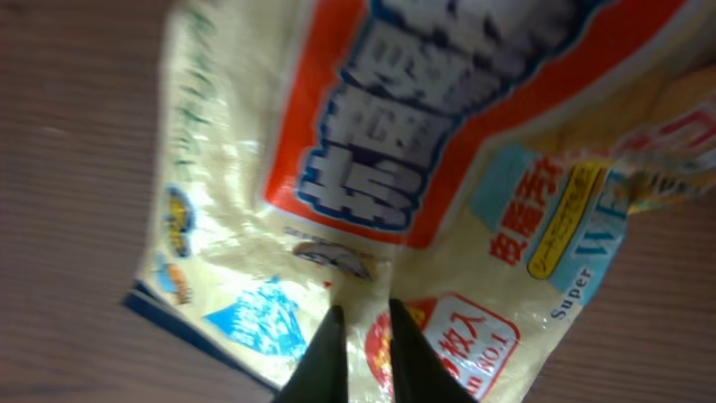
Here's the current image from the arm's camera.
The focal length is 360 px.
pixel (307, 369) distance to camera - 0.06m
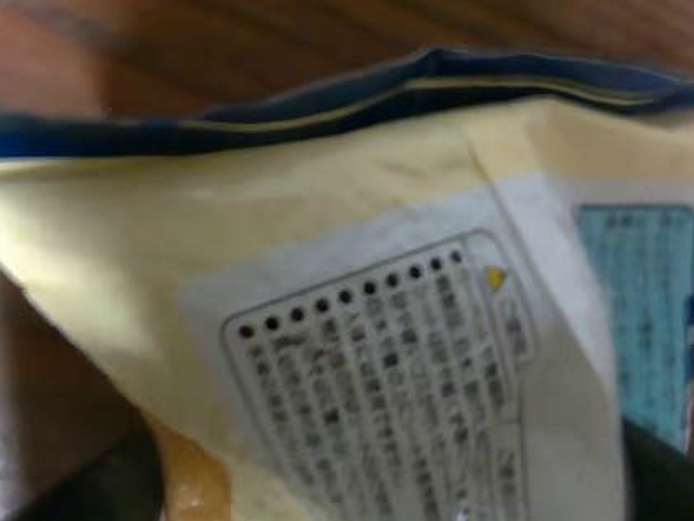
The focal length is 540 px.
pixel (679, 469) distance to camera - 0.07m
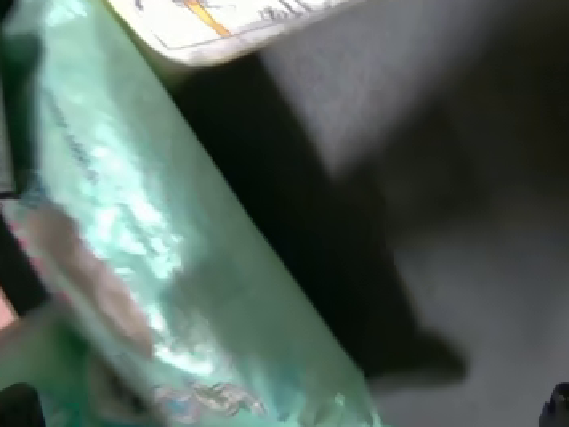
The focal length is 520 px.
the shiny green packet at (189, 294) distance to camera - 0.10m
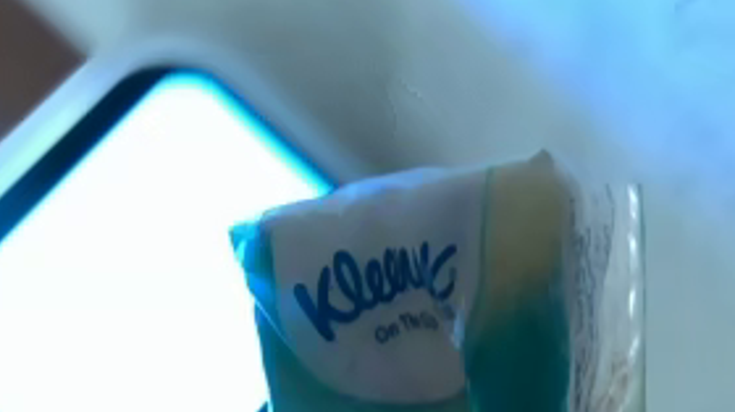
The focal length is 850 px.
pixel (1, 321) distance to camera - 0.17m
